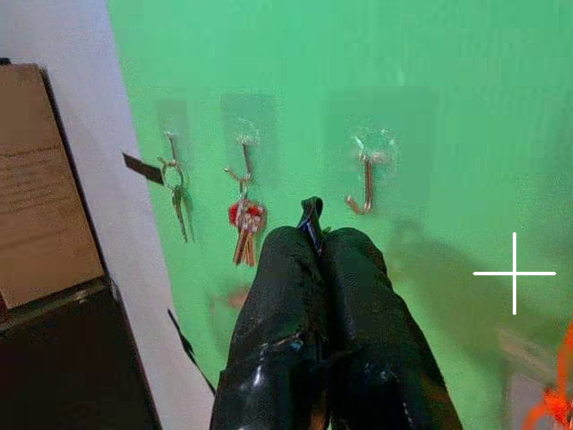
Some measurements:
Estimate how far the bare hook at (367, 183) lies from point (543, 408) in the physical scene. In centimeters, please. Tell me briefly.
roughly 10.4 centimeters

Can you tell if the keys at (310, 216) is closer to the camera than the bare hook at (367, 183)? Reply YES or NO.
YES.

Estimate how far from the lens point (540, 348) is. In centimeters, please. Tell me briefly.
Estimated at 12.4 centimeters.

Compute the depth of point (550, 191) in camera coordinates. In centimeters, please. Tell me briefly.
The depth is 10.8 centimeters.

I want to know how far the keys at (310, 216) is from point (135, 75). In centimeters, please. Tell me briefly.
Roughly 27.4 centimeters in a straight line.

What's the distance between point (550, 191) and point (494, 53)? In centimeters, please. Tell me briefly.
roughly 4.5 centimeters

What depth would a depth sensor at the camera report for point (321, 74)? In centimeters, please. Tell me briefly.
I'd estimate 16.0 centimeters.

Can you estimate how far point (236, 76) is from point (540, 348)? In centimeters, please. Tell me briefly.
About 18.9 centimeters, straight-line.

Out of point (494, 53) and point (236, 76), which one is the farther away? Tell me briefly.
Point (236, 76) is further away.

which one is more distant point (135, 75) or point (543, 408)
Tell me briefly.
I think point (135, 75).

